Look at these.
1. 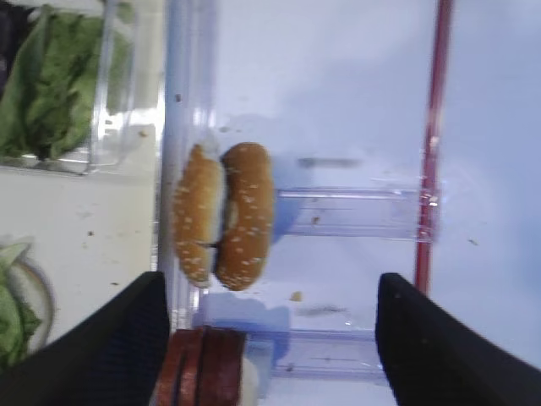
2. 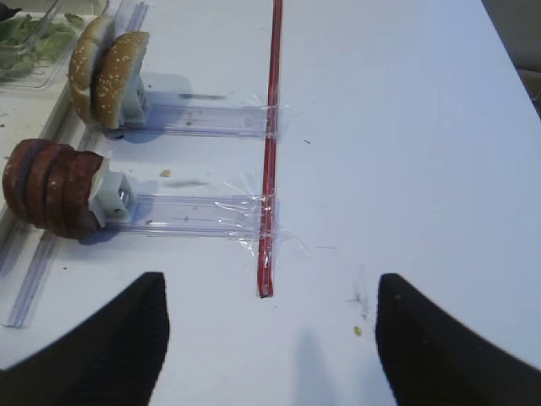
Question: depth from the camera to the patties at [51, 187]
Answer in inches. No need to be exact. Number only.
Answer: 11

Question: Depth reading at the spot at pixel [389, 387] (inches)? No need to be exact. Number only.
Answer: 4

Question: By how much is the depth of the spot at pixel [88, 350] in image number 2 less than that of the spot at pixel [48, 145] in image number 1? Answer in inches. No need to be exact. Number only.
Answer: 9

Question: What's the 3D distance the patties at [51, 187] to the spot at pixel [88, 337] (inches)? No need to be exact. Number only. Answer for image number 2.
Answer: 9

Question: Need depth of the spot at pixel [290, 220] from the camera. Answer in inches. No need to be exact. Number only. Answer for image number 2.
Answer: 13

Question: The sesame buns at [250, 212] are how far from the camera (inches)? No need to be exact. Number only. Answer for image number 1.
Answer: 9

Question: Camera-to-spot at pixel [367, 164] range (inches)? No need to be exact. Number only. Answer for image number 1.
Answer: 12

